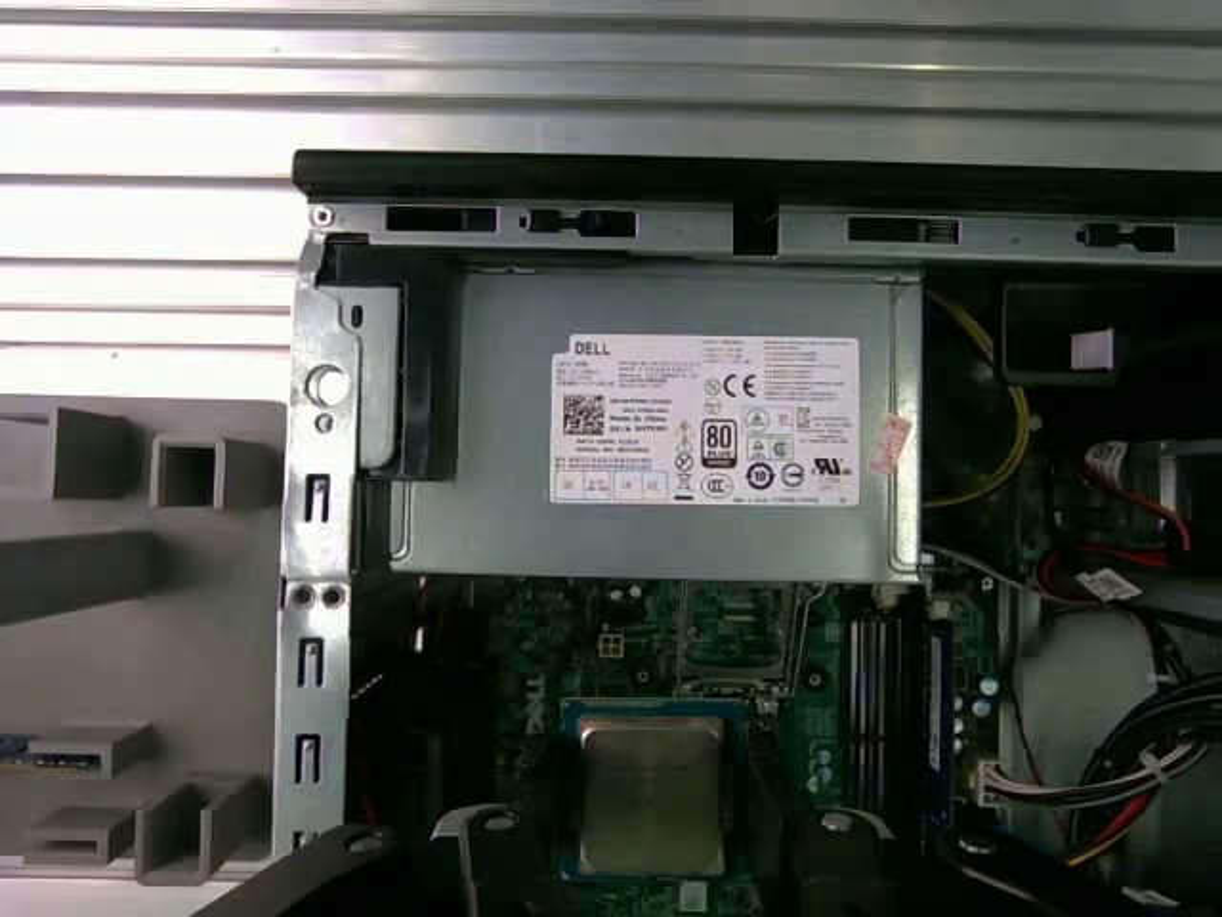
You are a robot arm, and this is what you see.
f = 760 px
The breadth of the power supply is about 7.8 cm.
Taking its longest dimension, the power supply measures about 11.6 cm.
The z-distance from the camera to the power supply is 19.0 cm.
